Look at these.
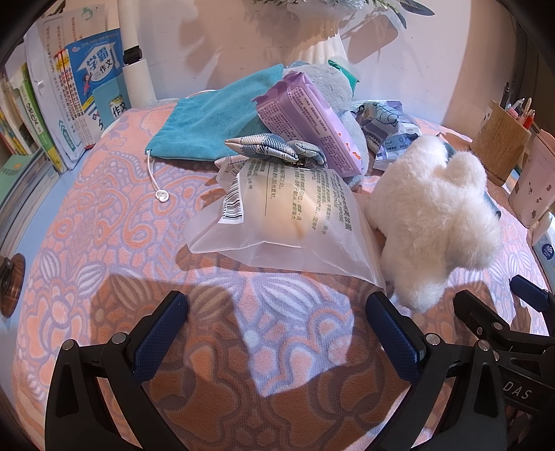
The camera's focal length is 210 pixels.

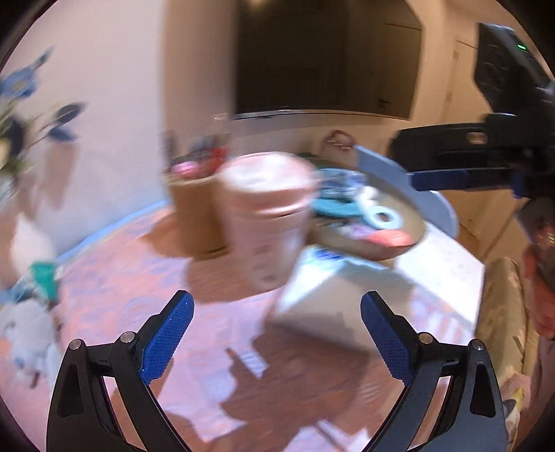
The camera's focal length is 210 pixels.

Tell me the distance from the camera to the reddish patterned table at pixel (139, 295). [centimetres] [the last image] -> The reddish patterned table at pixel (139, 295) sits about 21.8 cm away.
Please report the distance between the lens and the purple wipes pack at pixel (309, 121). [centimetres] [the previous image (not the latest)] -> Somewhere near 10.9 cm.
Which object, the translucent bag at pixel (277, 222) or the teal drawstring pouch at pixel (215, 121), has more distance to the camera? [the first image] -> The teal drawstring pouch, I'd say.
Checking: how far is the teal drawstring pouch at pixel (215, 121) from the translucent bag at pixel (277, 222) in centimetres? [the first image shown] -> Approximately 13.4 cm.
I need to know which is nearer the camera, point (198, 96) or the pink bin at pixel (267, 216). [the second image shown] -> Closer: the pink bin at pixel (267, 216)
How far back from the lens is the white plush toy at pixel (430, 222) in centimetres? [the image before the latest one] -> It's roughly 6.8 cm from the lens.
